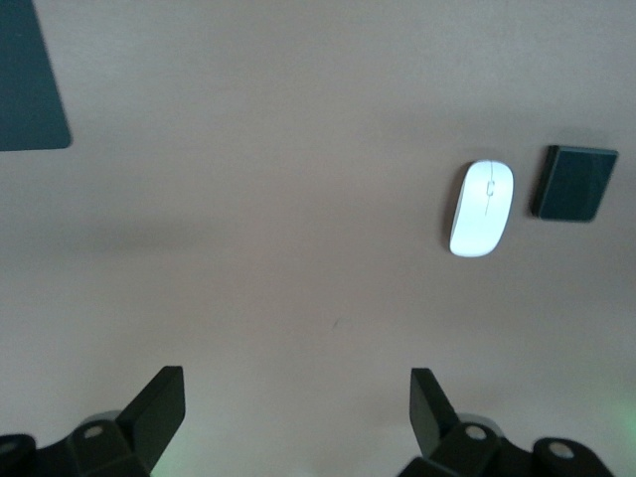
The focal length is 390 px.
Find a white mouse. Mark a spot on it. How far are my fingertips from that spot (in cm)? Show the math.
Where the fingertips would meet: pixel (296, 388), depth ~ 16.4 cm
White mouse: pixel (484, 201), depth ~ 41.4 cm
Forward = object depth - fingertip depth = 41.4 - 16.4 = 25.0 cm
Right of the fingertips ~ 18.7 cm
Down from the fingertips ~ -10.7 cm
Total distance = sqrt(forward**2 + right**2 + down**2) = sqrt(25.0**2 + 18.7**2 + (-10.7)**2) = 33.0 cm
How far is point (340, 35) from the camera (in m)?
0.37
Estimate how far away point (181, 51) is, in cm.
36.2
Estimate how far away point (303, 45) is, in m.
0.37
